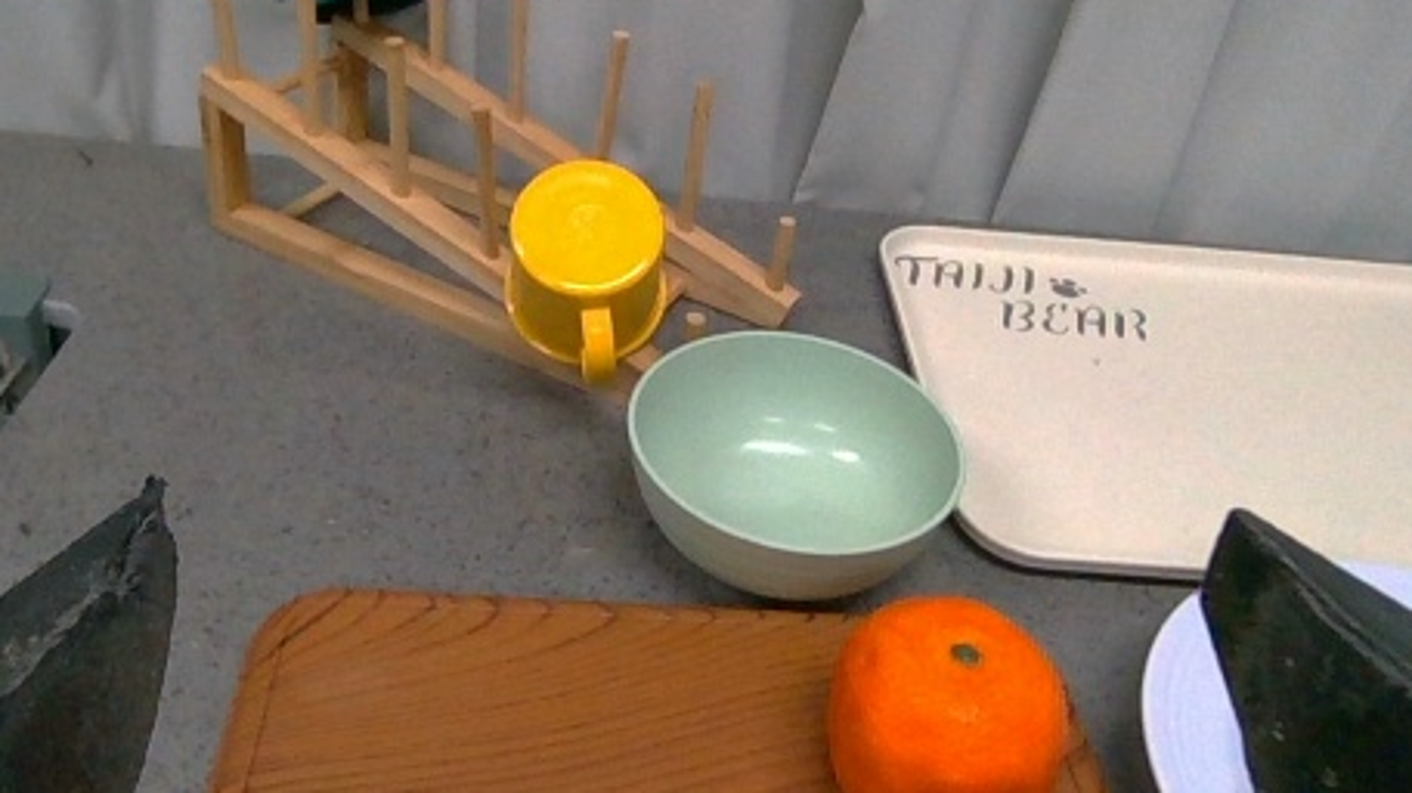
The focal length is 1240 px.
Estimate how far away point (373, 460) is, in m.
0.554
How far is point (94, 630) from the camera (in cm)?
8.3
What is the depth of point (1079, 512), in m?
0.554
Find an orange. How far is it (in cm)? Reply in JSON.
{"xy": [945, 723], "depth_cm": 36.6}
